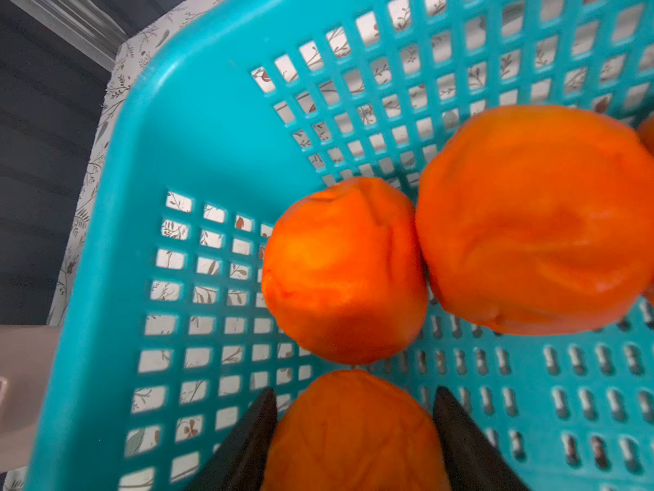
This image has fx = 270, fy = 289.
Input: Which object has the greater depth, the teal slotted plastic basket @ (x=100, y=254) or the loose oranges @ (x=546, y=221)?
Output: The teal slotted plastic basket.
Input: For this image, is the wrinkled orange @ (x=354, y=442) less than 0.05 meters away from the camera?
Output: No.
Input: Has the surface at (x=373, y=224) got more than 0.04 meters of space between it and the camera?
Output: Yes.
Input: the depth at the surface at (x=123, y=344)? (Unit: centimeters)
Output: 8.8 centimeters.
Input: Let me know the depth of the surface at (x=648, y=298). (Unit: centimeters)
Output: 8.0 centimeters.
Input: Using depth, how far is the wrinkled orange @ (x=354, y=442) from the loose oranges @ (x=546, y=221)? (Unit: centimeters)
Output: 6.9 centimeters.
